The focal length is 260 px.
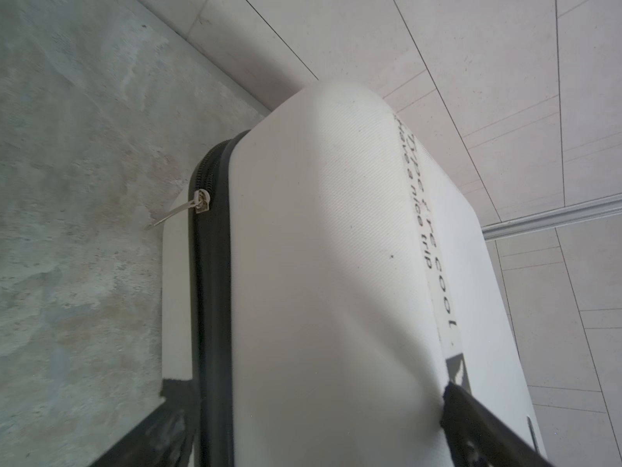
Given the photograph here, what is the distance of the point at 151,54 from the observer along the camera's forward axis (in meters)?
0.279

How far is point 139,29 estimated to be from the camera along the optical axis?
27.7 cm

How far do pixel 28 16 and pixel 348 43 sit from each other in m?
0.310

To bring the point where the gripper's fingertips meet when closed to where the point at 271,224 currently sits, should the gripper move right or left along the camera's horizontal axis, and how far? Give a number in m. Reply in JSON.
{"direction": "left", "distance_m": 0.020}

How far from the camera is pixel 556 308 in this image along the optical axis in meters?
0.633

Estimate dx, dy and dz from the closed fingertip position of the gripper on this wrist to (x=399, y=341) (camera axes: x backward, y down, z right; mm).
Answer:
(1, -19, 29)

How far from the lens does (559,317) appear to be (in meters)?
0.623

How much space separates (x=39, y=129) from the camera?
0.200 metres

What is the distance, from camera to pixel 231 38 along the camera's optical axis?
331 mm

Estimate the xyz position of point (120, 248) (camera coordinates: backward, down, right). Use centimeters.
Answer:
(-21.8, 1.2, -15.4)

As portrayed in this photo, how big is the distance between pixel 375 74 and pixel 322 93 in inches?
12.47

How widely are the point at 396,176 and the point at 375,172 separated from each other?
0.037 ft

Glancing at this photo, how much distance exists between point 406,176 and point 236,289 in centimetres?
9.4

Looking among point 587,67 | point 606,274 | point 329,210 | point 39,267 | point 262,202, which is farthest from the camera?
point 606,274

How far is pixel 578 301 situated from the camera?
601 millimetres

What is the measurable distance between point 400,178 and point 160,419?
0.392 ft

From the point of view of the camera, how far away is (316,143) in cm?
11.6

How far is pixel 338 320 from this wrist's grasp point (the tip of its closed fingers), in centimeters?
2.7

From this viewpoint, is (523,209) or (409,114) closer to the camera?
(409,114)

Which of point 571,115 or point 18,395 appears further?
point 571,115

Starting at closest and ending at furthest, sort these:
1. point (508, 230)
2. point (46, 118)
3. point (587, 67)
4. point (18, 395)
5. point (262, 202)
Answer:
point (262, 202)
point (18, 395)
point (46, 118)
point (587, 67)
point (508, 230)

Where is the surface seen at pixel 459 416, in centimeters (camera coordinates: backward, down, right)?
(-7.6, 5.2, 4.6)

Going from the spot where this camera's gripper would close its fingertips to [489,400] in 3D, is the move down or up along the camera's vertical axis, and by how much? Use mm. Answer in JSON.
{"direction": "down", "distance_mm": 31}

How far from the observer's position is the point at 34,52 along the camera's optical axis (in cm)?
21.0

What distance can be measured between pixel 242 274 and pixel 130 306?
14.9 cm

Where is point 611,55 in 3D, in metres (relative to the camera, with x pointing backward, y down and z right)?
(-0.336, -0.214, 0.389)

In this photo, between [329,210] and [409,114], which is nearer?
[329,210]
